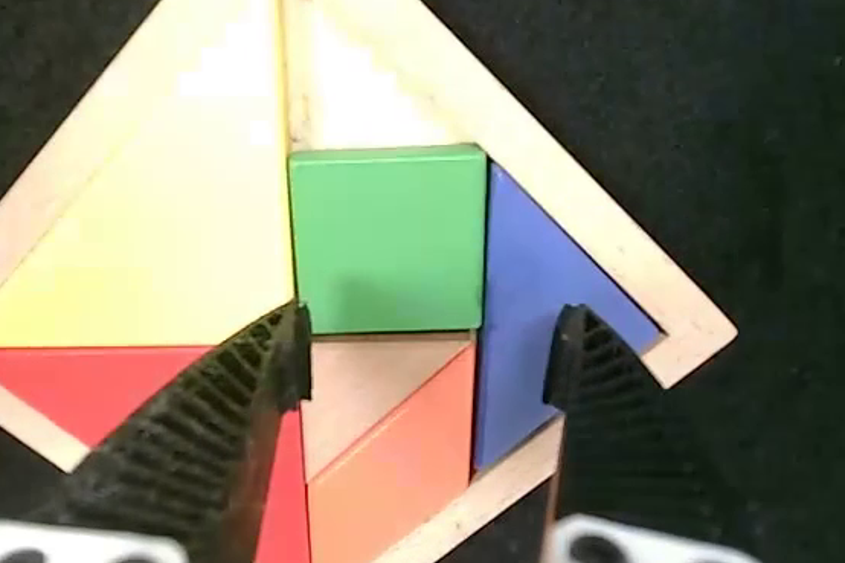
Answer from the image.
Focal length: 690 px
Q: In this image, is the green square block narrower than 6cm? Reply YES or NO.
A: YES
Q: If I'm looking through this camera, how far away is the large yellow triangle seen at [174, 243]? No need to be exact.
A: 14cm
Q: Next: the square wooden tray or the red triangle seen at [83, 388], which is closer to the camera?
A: the square wooden tray
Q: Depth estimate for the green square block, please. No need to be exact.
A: 14cm
